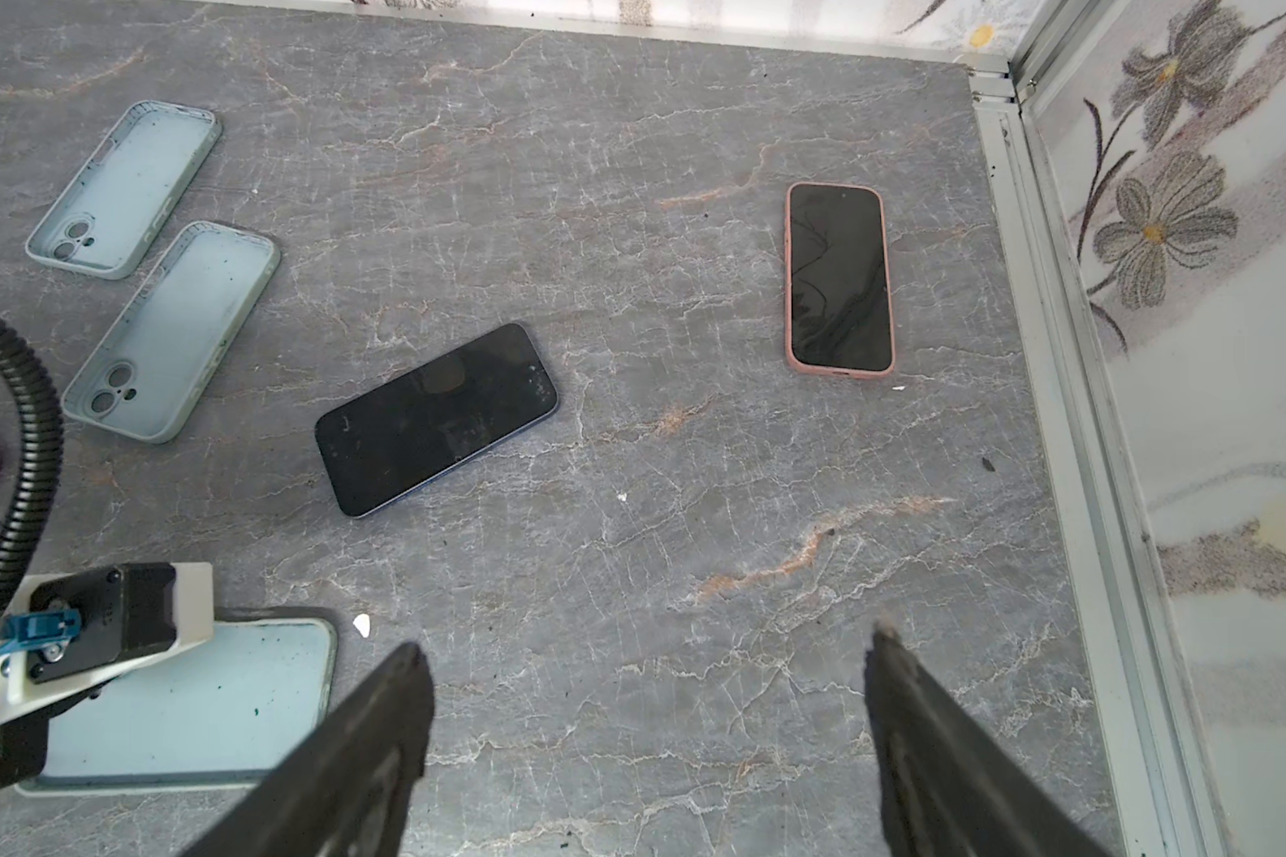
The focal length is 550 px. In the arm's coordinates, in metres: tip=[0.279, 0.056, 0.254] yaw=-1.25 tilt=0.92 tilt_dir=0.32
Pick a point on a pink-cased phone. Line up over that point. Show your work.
Pink-cased phone: at (811, 369)
Where the gripper would land: (642, 656)
Error right in the picture ≈ 0.118 m
Error up in the picture ≈ 0.164 m
Picture right, in the arm's axes = (cos(yaw), sin(yaw)) = (cos(-1.25), sin(-1.25)) = (0.315, -0.949)
Picture up, in the arm's axes = (-sin(yaw), cos(yaw)) = (0.949, 0.315)
Move = error right * picture right + error up * picture up = 0.118 * (0.315, -0.949) + 0.164 * (0.949, 0.315) = (0.193, -0.060) m
Target = tip + move = (0.279, 0.056) + (0.193, -0.060) = (0.472, -0.004) m
Distance to move = sqrt(0.193^2 + (-0.060)^2) = 0.202 m
Lined up before moving (within 0.02 m)? 0.202 >= 0.02, so no
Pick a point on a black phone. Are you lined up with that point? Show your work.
Black phone: at (389, 440)
Where the gripper would land: (642, 656)
Error right in the picture ≈ -0.160 m
Error up in the picture ≈ 0.117 m
Picture right, in the arm's axes = (cos(yaw), sin(yaw)) = (cos(-1.25), sin(-1.25)) = (0.315, -0.949)
Picture up, in the arm's axes = (-sin(yaw), cos(yaw)) = (0.949, 0.315)
Move = error right * picture right + error up * picture up = -0.160 * (0.315, -0.949) + 0.117 * (0.949, 0.315) = (0.061, 0.189) m
Target = tip + move = (0.279, 0.056) + (0.061, 0.189) = (0.340, 0.245) m
Distance to move = sqrt(0.061^2 + 0.189^2) = 0.199 m
Lined up (within 0.02 m)? 0.199 >= 0.02, so no
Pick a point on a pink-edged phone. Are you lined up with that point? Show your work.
Pink-edged phone: at (838, 264)
Where the gripper would land: (642, 656)
Error right in the picture ≈ 0.146 m
Error up in the picture ≈ 0.240 m
Picture right, in the arm's axes = (cos(yaw), sin(yaw)) = (cos(-1.25), sin(-1.25)) = (0.315, -0.949)
Picture up, in the arm's axes = (-sin(yaw), cos(yaw)) = (0.949, 0.315)
Move = error right * picture right + error up * picture up = 0.146 * (0.315, -0.949) + 0.240 * (0.949, 0.315) = (0.274, -0.063) m
Target = tip + move = (0.279, 0.056) + (0.274, -0.063) = (0.553, -0.007) m
Distance to move = sqrt(0.274^2 + (-0.063)^2) = 0.281 m
Lined up (within 0.02 m)? 0.281 >= 0.02, so no
